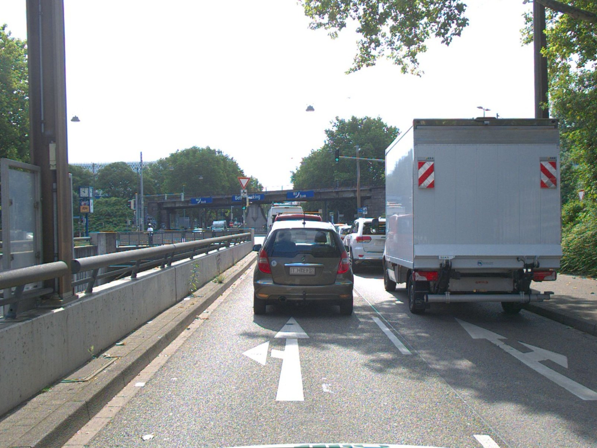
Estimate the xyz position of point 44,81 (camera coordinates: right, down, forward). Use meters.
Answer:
(-2.54, -1.36, 6.06)

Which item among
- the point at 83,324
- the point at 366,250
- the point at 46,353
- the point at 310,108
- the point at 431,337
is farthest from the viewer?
the point at 310,108

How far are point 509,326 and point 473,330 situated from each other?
0.80m

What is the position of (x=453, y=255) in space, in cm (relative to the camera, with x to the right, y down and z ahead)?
(249, 49, 963)

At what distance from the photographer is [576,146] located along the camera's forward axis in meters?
18.5

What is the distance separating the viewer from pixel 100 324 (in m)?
6.51

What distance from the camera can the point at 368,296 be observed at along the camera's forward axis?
1305 cm

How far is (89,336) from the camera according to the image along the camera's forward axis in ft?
20.4

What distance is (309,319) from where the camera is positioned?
9.84 m

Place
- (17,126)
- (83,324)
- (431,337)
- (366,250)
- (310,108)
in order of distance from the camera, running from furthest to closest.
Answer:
(17,126) > (310,108) > (366,250) > (431,337) > (83,324)

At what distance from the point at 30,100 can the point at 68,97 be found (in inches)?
1798

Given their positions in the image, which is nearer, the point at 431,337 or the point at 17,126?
the point at 431,337

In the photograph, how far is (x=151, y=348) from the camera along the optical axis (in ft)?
22.8

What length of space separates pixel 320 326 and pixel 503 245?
3.22 meters

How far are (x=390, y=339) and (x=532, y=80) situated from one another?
44.2 feet

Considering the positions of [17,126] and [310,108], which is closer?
[310,108]

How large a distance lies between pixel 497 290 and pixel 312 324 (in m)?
3.73

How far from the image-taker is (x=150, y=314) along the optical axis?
887 centimetres

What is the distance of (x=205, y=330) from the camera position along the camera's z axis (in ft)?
29.2

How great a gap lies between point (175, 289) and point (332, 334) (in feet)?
11.3

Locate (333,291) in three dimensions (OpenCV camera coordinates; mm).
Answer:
(587, 1074, 10130)

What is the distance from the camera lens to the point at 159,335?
7573 millimetres

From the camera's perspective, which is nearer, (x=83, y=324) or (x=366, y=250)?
(x=83, y=324)
